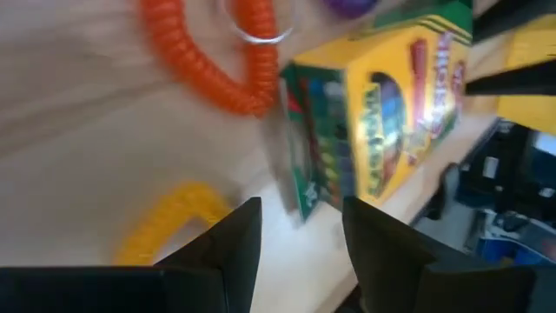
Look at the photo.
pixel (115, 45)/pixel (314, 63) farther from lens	pixel (314, 63)
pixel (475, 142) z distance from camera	314 mm
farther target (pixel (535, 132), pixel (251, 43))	pixel (535, 132)
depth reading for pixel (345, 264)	191 mm
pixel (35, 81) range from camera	61 mm
